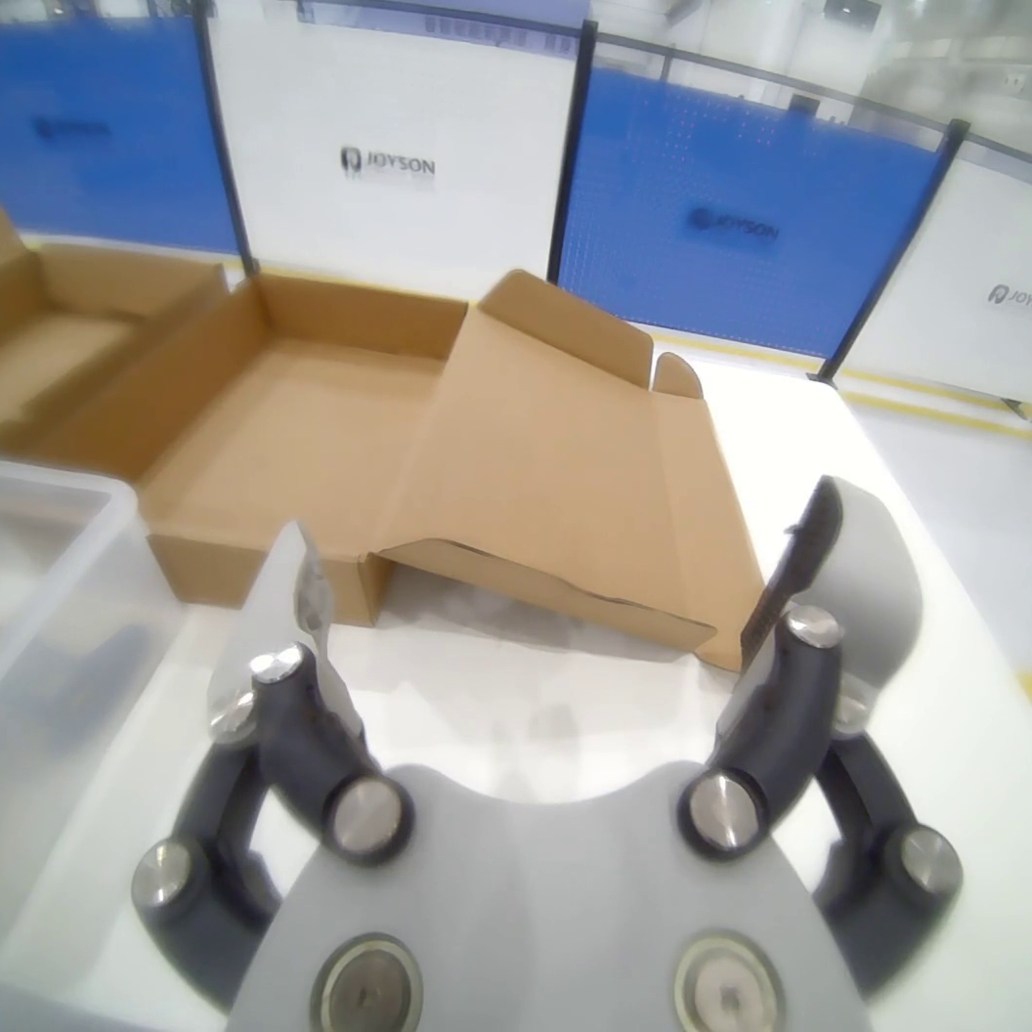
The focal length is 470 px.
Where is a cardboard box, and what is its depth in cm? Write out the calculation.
Location: (511, 446)
Edges: (83, 405), (730, 483)
Size in pixels = sqrt((730 - 83)^2 + (483 - 405)^2) = 652 px
Physical size: about 49.0 cm
Depth = focal length * physical size / size in pixels = 470 * 49.0 / 652 = 35.3 cm
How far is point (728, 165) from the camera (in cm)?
189.1
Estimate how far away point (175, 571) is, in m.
0.261
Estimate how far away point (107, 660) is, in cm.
21.1
